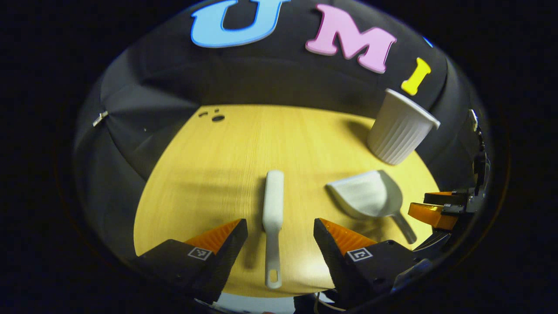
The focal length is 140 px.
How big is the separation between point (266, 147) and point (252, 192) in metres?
0.16

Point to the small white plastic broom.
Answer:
(273, 205)

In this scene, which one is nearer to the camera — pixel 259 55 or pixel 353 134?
pixel 259 55

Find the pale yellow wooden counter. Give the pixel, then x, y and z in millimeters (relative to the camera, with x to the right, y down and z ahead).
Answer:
[244, 153], at (-96, -20, 377)

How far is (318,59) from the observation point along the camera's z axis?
377 millimetres

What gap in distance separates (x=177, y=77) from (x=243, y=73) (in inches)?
12.14

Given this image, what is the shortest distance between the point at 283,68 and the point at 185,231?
0.64 metres

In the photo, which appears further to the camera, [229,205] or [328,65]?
[328,65]

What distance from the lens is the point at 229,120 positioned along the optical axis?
498mm

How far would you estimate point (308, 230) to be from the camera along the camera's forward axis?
0.788 feet

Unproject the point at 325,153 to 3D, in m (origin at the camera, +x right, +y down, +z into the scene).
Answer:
(0.140, -0.020, 0.398)

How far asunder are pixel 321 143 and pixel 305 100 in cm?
27.4

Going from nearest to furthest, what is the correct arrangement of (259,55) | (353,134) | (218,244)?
(218,244), (259,55), (353,134)

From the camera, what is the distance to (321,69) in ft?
1.36

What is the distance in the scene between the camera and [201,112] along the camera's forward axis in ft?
1.79

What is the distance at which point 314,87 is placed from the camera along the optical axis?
494 mm

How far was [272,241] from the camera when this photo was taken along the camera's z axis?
164 millimetres

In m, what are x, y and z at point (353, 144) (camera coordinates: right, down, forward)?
(0.266, -0.063, 0.446)

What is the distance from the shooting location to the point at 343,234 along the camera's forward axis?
0.10 m
